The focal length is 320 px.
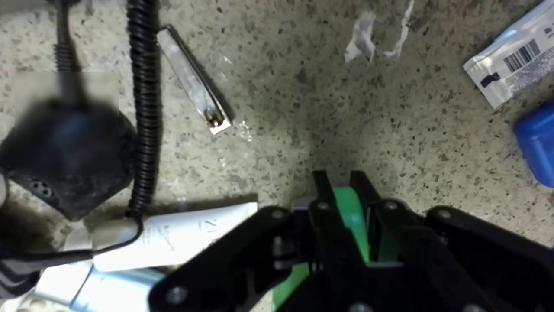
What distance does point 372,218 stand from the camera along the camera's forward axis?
130mm

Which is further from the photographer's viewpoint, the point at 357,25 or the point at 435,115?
the point at 435,115

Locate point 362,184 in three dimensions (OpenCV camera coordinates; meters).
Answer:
(0.039, 0.013, 0.149)

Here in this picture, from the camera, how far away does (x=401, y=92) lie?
181mm

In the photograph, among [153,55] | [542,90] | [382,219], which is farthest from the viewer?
[542,90]

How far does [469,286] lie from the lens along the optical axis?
0.251 feet

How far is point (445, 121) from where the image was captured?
0.623 feet

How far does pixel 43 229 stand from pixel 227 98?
0.151 m

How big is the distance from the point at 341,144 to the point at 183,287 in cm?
13.1

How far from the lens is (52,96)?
0.554 feet

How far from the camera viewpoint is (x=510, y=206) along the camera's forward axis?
0.221m

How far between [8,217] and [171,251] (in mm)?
108

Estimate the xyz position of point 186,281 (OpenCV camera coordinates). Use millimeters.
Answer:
(-26, 34, 87)

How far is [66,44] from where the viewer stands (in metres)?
0.157

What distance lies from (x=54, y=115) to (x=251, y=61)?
0.102 meters

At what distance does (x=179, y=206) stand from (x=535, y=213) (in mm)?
247

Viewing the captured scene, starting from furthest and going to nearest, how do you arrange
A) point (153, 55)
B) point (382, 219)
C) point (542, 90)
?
point (542, 90)
point (153, 55)
point (382, 219)

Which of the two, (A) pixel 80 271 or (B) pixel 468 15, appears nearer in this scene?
(B) pixel 468 15

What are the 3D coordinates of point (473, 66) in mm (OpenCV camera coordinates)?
(106, -50, 174)

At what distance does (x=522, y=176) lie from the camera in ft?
0.691

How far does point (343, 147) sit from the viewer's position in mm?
193

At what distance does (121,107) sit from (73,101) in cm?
2.3

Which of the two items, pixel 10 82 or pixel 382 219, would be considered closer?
pixel 382 219
